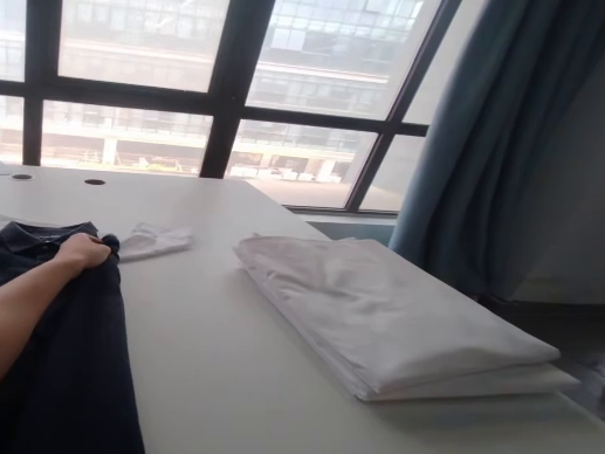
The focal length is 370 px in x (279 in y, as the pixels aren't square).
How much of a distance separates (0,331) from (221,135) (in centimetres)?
145.3

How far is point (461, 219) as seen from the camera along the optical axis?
2.219m

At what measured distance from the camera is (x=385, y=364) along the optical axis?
0.465 metres

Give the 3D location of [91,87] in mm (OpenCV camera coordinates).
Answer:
(-801, -745, 1267)

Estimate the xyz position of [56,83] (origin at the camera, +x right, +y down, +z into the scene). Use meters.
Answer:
(-0.914, -0.747, 1.180)

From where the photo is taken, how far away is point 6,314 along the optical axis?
10.31 inches

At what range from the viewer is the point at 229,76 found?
143.9 cm

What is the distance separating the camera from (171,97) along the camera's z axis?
141.0 centimetres

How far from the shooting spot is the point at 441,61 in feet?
6.627

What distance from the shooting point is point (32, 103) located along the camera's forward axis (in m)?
1.163

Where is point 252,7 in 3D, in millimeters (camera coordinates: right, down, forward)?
(-160, -1114, 1360)

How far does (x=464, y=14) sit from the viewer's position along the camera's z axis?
1953mm

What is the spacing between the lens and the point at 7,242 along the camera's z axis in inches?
18.80
